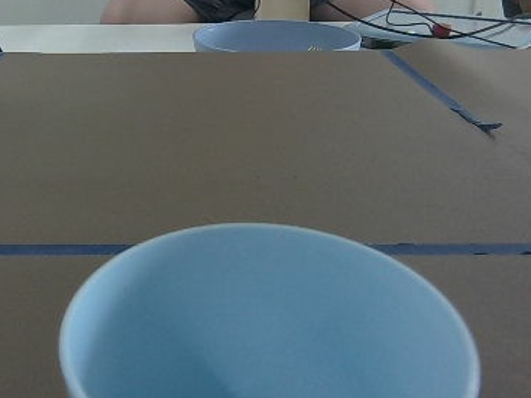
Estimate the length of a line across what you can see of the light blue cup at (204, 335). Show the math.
Actual span ≈ 8.1 cm
Endpoints: (61, 335), (469, 335)
Span in the image = 469 - 61 = 408 px
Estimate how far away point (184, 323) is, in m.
0.160
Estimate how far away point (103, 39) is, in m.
1.243
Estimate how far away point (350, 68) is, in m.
0.632
